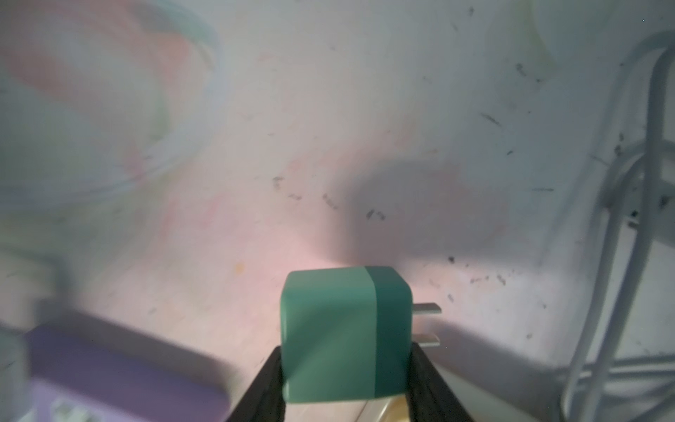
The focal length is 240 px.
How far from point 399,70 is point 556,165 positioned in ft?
0.28

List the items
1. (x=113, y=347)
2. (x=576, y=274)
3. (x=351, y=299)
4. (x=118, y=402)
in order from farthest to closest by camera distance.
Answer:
(x=113, y=347)
(x=118, y=402)
(x=576, y=274)
(x=351, y=299)

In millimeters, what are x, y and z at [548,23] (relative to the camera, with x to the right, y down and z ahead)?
(91, -80, 104)

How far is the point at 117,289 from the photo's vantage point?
0.528ft

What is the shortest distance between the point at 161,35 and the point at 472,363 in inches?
9.47

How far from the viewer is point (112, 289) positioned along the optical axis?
0.16m

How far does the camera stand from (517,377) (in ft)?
0.42

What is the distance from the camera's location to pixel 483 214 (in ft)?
0.39

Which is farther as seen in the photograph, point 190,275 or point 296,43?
point 190,275

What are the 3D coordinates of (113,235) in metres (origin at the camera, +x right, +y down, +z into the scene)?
(-0.149, 0.010, 0.155)

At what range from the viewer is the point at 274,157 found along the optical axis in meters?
0.13

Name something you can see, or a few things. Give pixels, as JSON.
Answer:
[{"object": "green charger adapter", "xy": [343, 336]}]

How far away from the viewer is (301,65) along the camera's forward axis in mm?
121

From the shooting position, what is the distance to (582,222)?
11.3cm

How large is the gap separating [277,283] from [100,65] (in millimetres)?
157

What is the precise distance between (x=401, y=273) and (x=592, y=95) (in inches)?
4.51

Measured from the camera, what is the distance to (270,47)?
12.2 cm

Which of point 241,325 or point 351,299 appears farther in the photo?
point 241,325
